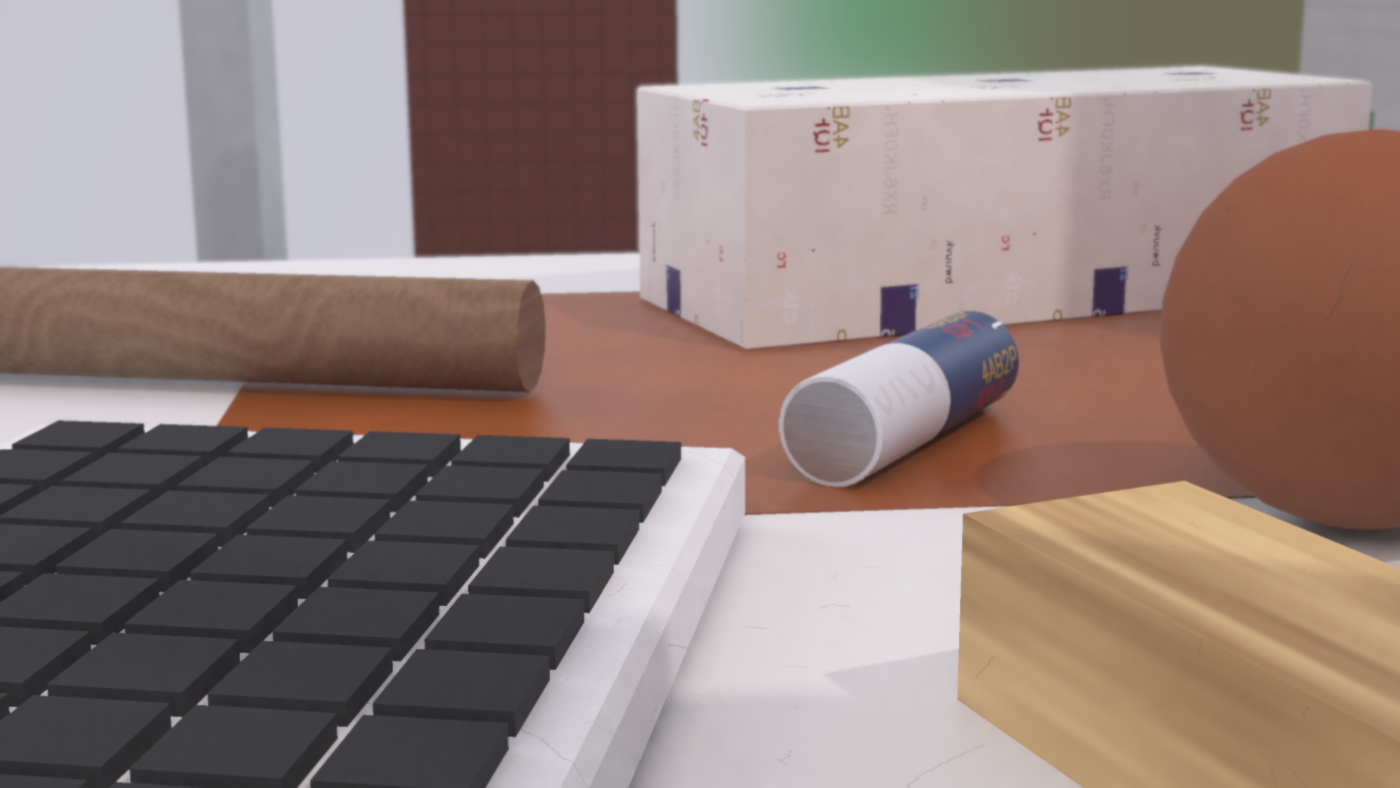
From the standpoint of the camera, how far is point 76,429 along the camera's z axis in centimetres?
31.1

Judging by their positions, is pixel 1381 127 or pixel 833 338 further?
pixel 1381 127

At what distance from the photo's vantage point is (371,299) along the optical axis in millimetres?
396

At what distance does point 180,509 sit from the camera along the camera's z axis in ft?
0.874

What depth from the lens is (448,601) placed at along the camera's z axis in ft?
0.773

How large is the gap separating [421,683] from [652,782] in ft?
0.105

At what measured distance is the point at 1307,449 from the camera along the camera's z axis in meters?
0.283

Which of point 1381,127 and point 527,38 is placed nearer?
point 1381,127

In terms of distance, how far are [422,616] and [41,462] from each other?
0.326ft

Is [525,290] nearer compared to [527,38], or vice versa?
[525,290]

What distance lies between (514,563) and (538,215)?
1.725 meters

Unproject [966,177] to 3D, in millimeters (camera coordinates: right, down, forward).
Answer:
(68, -55, 458)

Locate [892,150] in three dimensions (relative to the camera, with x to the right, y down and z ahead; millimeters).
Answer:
(48, -60, 448)

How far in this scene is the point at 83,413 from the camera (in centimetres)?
39.1

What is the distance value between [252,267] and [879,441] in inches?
12.00

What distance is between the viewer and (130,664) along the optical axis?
0.683ft

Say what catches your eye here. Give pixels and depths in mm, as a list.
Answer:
- battery [896,397]: 332 mm

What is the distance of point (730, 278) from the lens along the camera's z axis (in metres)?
0.450
